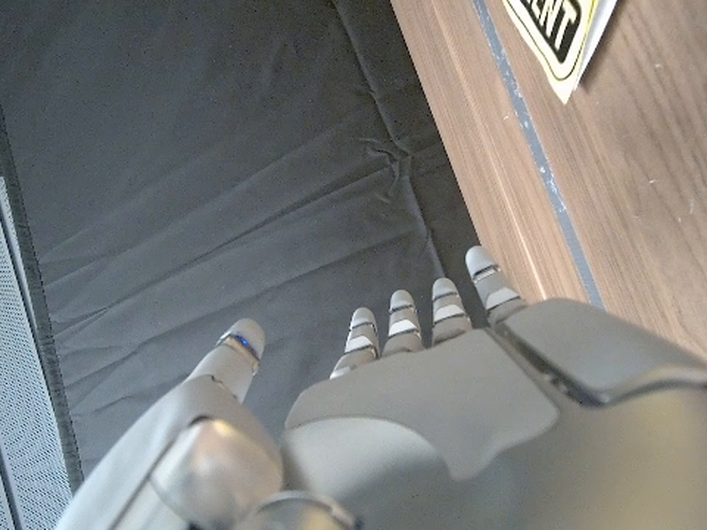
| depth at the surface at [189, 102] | 0.624 meters |
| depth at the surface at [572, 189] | 0.245 meters |
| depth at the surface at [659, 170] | 0.169 meters |
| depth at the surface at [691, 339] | 0.184 meters |
